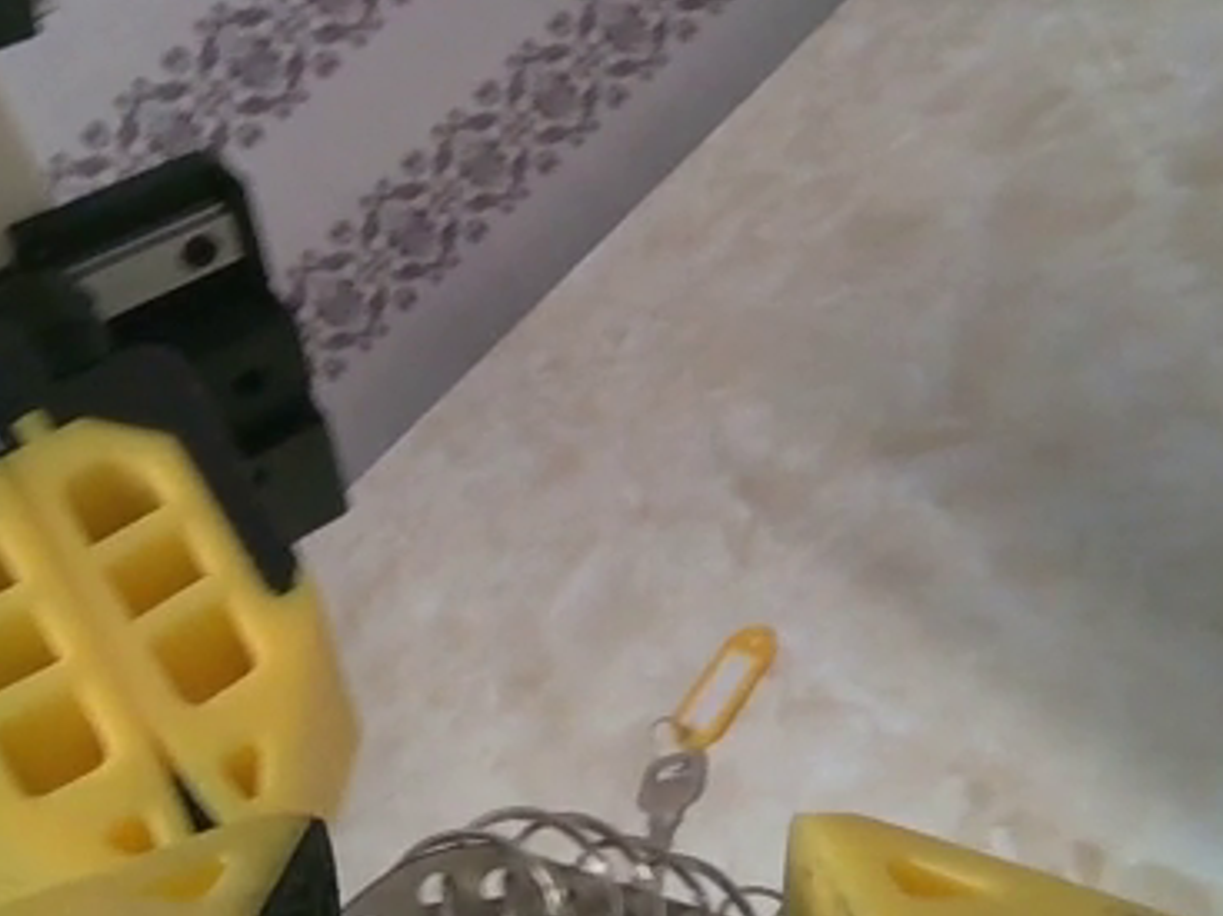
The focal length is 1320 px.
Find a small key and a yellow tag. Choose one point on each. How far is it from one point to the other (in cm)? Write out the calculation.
Small key: at (671, 784), depth: about 41.9 cm
Yellow tag: at (744, 654), depth: about 44.0 cm
Gap in the image plane: about 4.6 cm
Depth gap = 44.0 - 41.9 = 2.1 cm
Distance = sqrt(gap in the image plane^2 + depth gap^2) = sqrt(4.6^2 + 2.1^2) = 5.1 cm
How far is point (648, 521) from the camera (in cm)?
53.4
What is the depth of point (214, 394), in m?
0.208
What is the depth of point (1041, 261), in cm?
48.5
